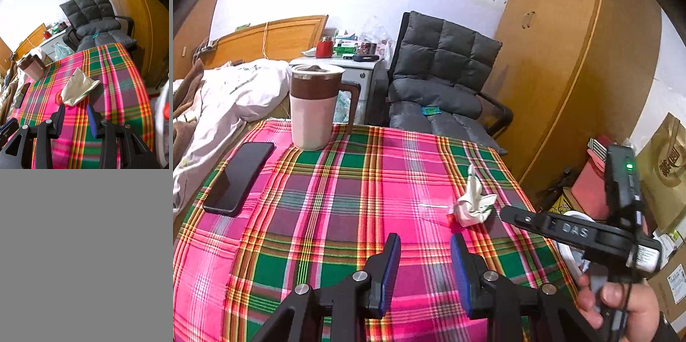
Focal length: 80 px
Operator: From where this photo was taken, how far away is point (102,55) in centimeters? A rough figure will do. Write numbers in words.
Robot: twenty-six centimetres
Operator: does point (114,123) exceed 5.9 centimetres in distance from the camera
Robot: yes
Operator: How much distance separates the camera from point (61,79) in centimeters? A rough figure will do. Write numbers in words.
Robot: twenty-six centimetres
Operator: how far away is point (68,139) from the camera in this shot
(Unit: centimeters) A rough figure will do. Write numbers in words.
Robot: thirteen centimetres
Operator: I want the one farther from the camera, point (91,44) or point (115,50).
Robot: point (91,44)
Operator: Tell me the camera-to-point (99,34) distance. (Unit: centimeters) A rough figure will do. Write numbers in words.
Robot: fifty-three centimetres
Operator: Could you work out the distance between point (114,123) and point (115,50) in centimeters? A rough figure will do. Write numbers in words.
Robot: twenty-three centimetres
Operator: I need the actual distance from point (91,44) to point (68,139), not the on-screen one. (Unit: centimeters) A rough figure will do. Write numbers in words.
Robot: fifty-one centimetres
